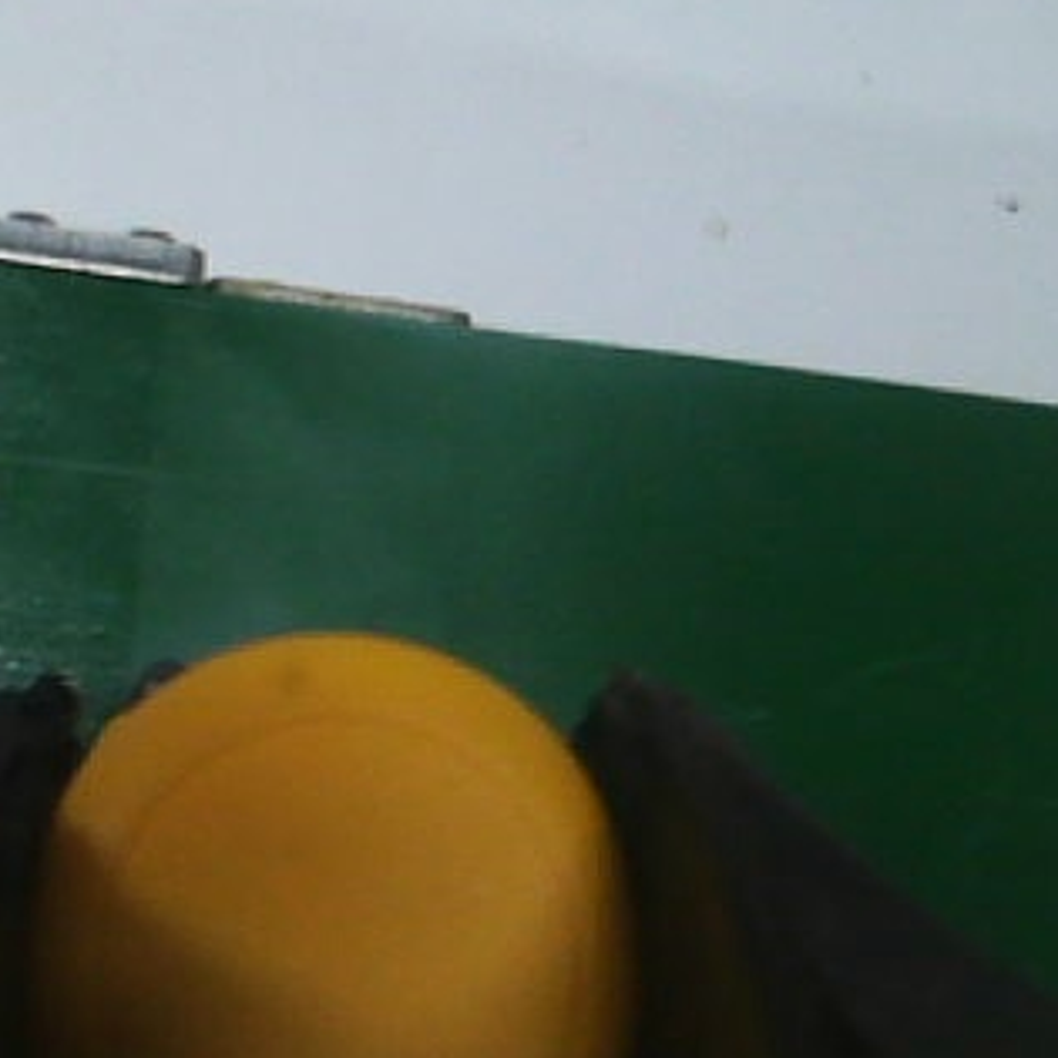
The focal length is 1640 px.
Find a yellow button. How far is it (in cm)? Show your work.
Pixel: (337, 962)
Edge pixels: (35, 970), (629, 970)
Size in the image = 629 - 35 = 594 px
True size ≈ 3.8 cm
Distance from the camera = focal length * true size / size in the image = 1640 * 3.8 / 594 = 10.5 cm
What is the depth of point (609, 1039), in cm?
10.5
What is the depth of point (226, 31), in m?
0.28
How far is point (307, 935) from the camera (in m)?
0.10
